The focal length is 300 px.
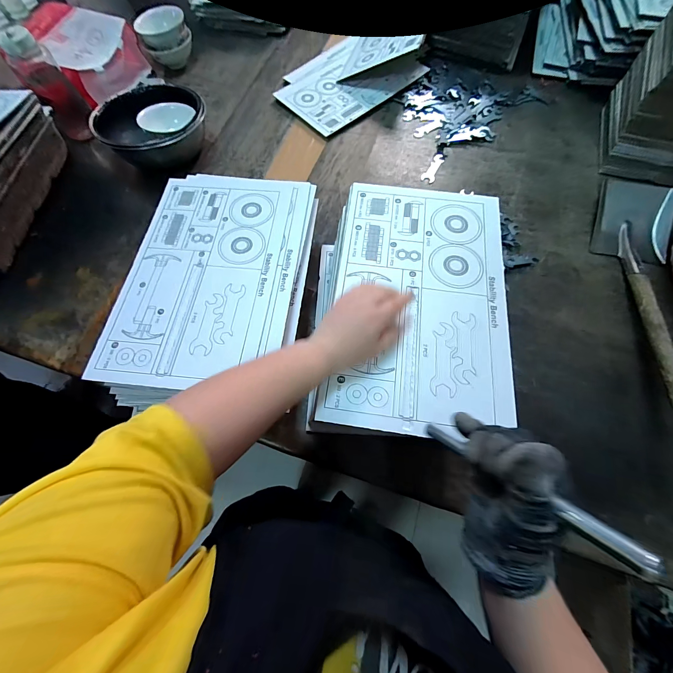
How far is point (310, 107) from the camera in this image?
0.80 m

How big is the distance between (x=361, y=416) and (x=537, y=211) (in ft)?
2.12

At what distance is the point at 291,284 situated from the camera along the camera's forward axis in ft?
1.51

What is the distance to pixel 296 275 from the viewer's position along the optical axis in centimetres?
47.1

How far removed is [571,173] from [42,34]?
1.43 metres

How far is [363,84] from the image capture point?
836mm

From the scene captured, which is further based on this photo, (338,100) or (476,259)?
(338,100)

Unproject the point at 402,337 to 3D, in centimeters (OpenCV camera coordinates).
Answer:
(8.3, 0.2, 37.9)

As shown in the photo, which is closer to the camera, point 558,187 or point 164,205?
point 164,205

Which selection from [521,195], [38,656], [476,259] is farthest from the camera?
[521,195]

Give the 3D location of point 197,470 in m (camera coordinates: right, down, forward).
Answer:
(-0.112, 0.109, 0.243)

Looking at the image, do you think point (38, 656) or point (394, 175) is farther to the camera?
point (394, 175)

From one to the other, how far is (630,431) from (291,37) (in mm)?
1341

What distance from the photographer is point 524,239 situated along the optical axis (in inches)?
25.32

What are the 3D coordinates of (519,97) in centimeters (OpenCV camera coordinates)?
(49.4, -64.7, 81.4)

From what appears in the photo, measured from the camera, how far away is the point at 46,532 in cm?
14.6

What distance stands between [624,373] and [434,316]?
1.297 feet

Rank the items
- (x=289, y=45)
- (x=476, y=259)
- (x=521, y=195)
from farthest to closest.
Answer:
(x=289, y=45) > (x=521, y=195) > (x=476, y=259)

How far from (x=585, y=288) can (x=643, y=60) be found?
54.7 centimetres

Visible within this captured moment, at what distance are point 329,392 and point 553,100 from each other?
102.0cm

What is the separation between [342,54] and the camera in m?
0.89

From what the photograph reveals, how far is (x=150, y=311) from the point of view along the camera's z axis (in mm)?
436

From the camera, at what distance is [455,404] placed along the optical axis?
0.34 metres
